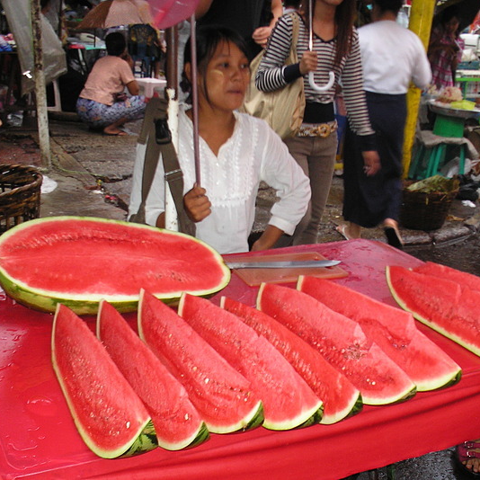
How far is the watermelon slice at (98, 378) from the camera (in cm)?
120.6
